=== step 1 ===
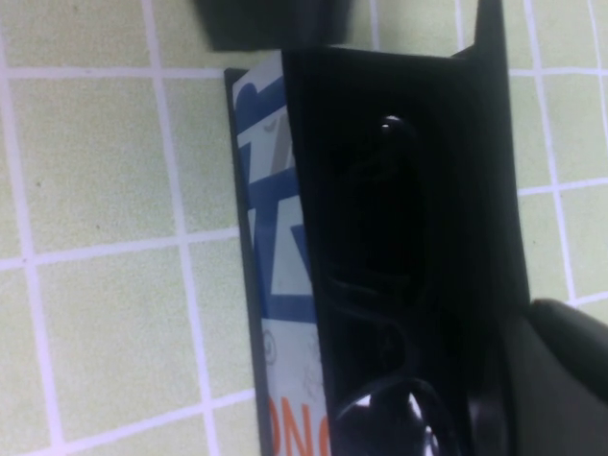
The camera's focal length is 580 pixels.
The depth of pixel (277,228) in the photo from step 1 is 149 mm.
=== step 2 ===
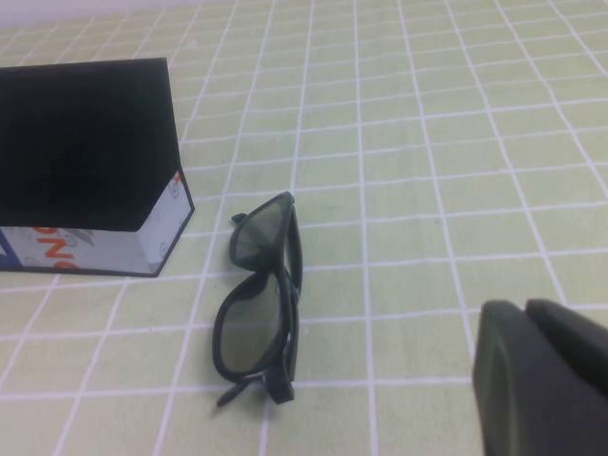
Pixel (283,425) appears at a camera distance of 265 mm.
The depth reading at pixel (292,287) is 322 mm.
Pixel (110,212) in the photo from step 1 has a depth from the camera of 158 mm.
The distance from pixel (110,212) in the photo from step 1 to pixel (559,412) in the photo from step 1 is 121 mm.
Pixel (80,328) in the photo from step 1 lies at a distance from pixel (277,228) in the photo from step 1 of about 57 mm.
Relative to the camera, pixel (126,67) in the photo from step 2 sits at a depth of 362 mm.
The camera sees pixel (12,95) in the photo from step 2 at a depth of 378 mm.
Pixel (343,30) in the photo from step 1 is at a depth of 198 mm.
